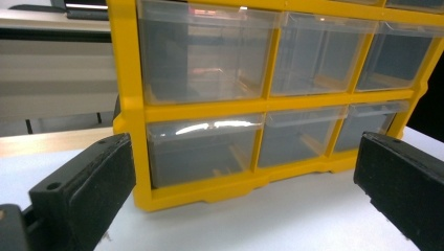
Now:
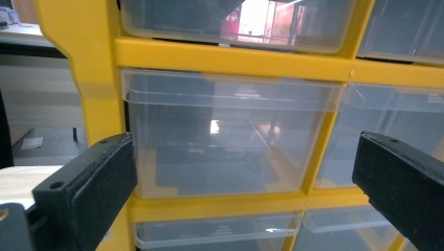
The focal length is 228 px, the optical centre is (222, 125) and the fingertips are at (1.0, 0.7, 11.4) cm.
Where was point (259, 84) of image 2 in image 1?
[227, 9]
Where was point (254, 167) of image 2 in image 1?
[226, 87]
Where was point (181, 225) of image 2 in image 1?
[180, 124]
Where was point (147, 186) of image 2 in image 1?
[153, 98]
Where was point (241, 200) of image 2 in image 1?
[221, 103]
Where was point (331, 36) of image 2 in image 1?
out of view
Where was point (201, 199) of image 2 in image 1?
[193, 104]
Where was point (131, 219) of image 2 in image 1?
[146, 119]
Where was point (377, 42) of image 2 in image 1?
out of view
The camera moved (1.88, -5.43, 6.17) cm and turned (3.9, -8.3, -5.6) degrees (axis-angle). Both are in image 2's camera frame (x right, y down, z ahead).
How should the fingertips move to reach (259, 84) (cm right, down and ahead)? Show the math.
Match in image 1: (227, 9)
Lens distortion: small
Without the rotation = (227, 9) rotated by (-3.9, 8.3, 5.6) degrees = (270, 29)
Parallax in y = 29 - 84 = -55 px
Pixels from centre = 29 - 125 = -96 px
Depth = (focal length * move down - pixels from centre * move ahead) / parallax = (228 * (-5.43) - (-96) * 6.17) / (-55) = (-1238.04 - (-592.32)) / (-55) = -645.72 / (-55) = 11.7 cm
Right of the camera = (x - centre x) * depth / focal length = (259 - 222) * 11.7 / 228 = 1.9 cm
Down from the camera = (y - centre y) * depth / focal length = (84 - 125) * 11.7 / 228 = -2.1 cm
Offset = (right, down, depth) - fingertips = (1.9, -2.1, 11.7) - (1.0, 0.7, 11.4) = (0.9, -2.8, 0.3) cm
Would closing now pinch that exact spot? no
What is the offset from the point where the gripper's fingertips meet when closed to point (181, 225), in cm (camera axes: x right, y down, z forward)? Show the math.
Match in image 1: (180, 124)
Lens distortion: small
Without the rotation = (180, 124) rotated by (-3.9, 8.3, 5.6) degrees = (213, 137)
Parallax in y = 137 - 225 = -88 px
Pixels from centre = 137 - 125 = 12 px
Depth = (focal length * move down - pixels from centre * move ahead) / parallax = (228 * (-5.43) - 12 * 6.17) / (-88) = (-1238.04 - 74.04) / (-88) = -1312.08 / (-88) = 14.9 cm
Right of the camera = (x - centre x) * depth / focal length = (181 - 222) * 14.9 / 228 = -2.7 cm
Down from the camera = (y - centre y) * depth / focal length = (225 - 125) * 14.9 / 228 = 6.5 cm
Offset = (right, down, depth) - fingertips = (-2.7, 6.5, 14.9) - (1.0, 0.7, 11.4) = (-3.7, 5.8, 3.5) cm
Would closing now pinch that exact spot? no
